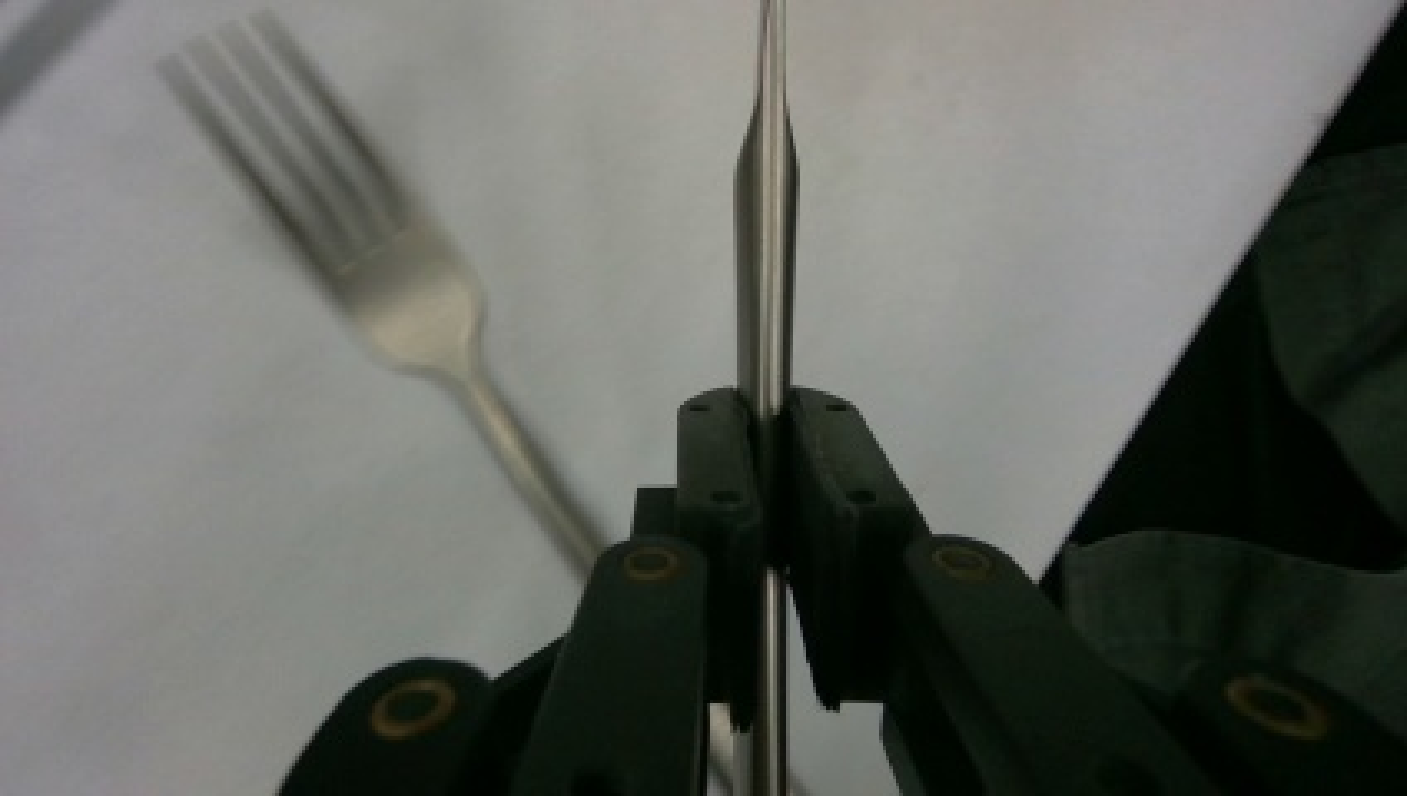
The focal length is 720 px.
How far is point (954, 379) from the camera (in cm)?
15.8
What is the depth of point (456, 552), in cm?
13.8
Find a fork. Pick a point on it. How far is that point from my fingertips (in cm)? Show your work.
Where the fingertips would meet: pixel (764, 446), depth ≈ 11.4 cm
Fork: pixel (396, 280), depth ≈ 13.8 cm
Ahead = object depth - fingertip depth = 13.8 - 11.4 = 2.4 cm
Right of the fingertips ≈ -6.8 cm
Down from the fingertips ≈ -3.0 cm
Distance = √(ahead² + right² + down²) = √(2.4² + (-6.8)² + (-3.0)²) = 7.8 cm
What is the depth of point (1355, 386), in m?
0.236
